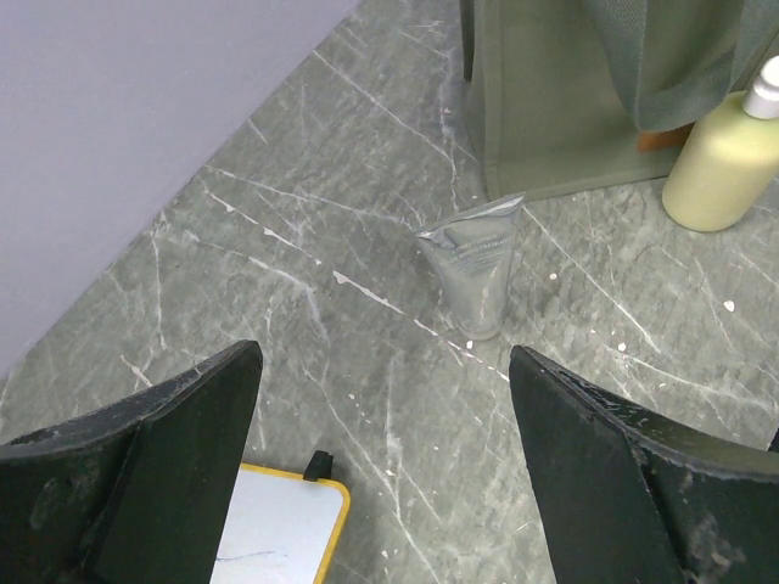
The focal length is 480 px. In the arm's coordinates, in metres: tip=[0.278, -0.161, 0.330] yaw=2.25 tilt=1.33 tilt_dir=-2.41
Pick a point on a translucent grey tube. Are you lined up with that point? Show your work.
Translucent grey tube: at (469, 248)
Spot straight below the gripper: (467, 466)
Gap right in the image ≈ 0.021 m
Gap up in the image ≈ 0.127 m
Image right, in the arm's axes = (cos(yaw), sin(yaw)) = (cos(2.25), sin(2.25)) = (-0.628, 0.778)
Image up, in the arm's axes = (-sin(yaw), cos(yaw)) = (-0.778, -0.628)
Move = gap right × image right + gap up × image up = 0.021 × (-0.628, 0.778) + 0.127 × (-0.778, -0.628) = (-0.112, -0.063) m
Goal = tip + move = (0.278, -0.161) + (-0.112, -0.063) = (0.166, -0.224) m
Distance to move = √((-0.112)² + (-0.063)²) = 0.129 m
Lined up (within 0.02 m)? 0.129 ≥ 0.02, so no
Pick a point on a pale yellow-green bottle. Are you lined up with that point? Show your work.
Pale yellow-green bottle: at (728, 158)
Spot straight below the gripper: (467, 466)
Gap right in the image ≈ 0.234 m
Gap up in the image ≈ 0.223 m
Image right, in the arm's axes = (cos(yaw), sin(yaw)) = (cos(2.25), sin(2.25)) = (-0.628, 0.778)
Image up, in the arm's axes = (-sin(yaw), cos(yaw)) = (-0.778, -0.628)
Move = gap right × image right + gap up × image up = 0.234 × (-0.628, 0.778) + 0.223 × (-0.778, -0.628) = (-0.320, 0.042) m
Goal = tip + move = (0.278, -0.161) + (-0.320, 0.042) = (-0.042, -0.119) m
Distance to move = √((-0.320)² + 0.042²) = 0.323 m
Lined up (within 0.02 m)? 0.323 ≥ 0.02, so no
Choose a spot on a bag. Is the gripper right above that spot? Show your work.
Bag: at (553, 128)
Spot straight below the gripper: (467, 466)
Gap right in the image ≈ 0.106 m
Gap up in the image ≈ 0.289 m
Image right, in the arm's axes = (cos(yaw), sin(yaw)) = (cos(2.25), sin(2.25)) = (-0.628, 0.778)
Image up, in the arm's axes = (-sin(yaw), cos(yaw)) = (-0.778, -0.628)
Move = gap right × image right + gap up × image up = 0.106 × (-0.628, 0.778) + 0.289 × (-0.778, -0.628) = (-0.291, -0.099) m
Goal = tip + move = (0.278, -0.161) + (-0.291, -0.099) = (-0.013, -0.260) m
Distance to move = √((-0.291)² + (-0.099)²) = 0.307 m
Lined up (within 0.02 m)? 0.307 ≥ 0.02, so no
